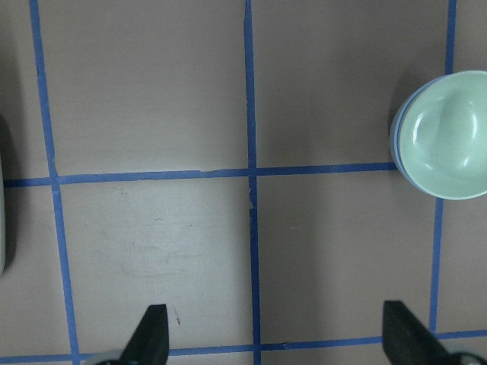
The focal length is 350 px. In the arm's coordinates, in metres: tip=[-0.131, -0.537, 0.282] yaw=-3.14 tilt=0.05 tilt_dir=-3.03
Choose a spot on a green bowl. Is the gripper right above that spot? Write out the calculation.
Green bowl: pixel (448, 137)
Going straight down, the gripper lands at: (246, 205)
Gap right in the image: about 0.245 m
Gap up in the image: about 0.080 m
Image right, in the arm's axes = (cos(yaw), sin(yaw)) = (cos(-3.14), sin(-3.14)) = (-1.000, -0.002)
Image up, in the arm's axes = (-sin(yaw), cos(yaw)) = (0.002, -1.000)
Move = gap right * image right + gap up * image up = 0.245 * (-1.000, -0.002) + 0.080 * (0.002, -1.000) = (-0.245, -0.080) m
New position = tip + move = (-0.131, -0.537) + (-0.245, -0.080) = (-0.376, -0.617) m
Distance to move = sqrt((-0.245)^2 + (-0.080)^2) = 0.258 m
Lined up (within 0.02 m)? 0.258 >= 0.02, so no
